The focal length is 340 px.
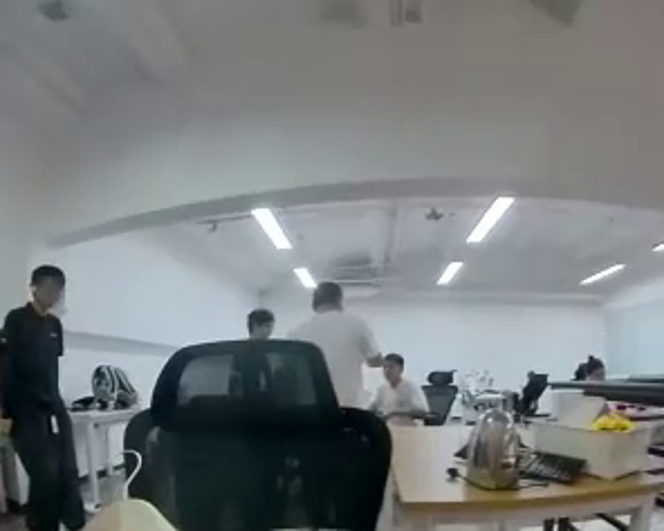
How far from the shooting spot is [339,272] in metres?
5.584

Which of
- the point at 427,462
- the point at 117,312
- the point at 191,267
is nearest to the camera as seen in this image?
the point at 427,462

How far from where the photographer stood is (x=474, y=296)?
520.5 centimetres

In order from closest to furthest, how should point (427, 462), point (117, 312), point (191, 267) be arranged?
point (427, 462) < point (117, 312) < point (191, 267)

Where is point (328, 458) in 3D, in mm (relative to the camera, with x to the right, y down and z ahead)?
(-4, 329, 519)

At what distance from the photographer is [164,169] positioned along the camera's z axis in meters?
2.206

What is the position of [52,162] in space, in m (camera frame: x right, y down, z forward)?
(-2.285, -1.002, 2.439)

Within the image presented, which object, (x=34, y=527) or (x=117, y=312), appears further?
(x=117, y=312)

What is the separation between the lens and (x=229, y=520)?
0.465 m

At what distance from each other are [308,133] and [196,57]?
1.224m

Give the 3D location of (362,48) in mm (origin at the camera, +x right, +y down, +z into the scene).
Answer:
(207, -1498, 2278)

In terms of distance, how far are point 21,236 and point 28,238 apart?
6.0 centimetres

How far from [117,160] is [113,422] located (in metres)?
2.127

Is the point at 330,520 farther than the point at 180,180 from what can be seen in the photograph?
No

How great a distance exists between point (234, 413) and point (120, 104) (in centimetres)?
289.7

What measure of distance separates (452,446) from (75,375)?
124.38 inches

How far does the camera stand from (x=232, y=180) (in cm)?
210.0

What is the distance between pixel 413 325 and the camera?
516.8 cm

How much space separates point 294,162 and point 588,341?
5.285 m

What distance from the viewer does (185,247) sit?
4.619m

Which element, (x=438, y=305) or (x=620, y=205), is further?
(x=438, y=305)

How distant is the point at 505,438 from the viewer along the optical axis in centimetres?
79.6

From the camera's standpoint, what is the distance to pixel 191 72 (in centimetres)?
242.0
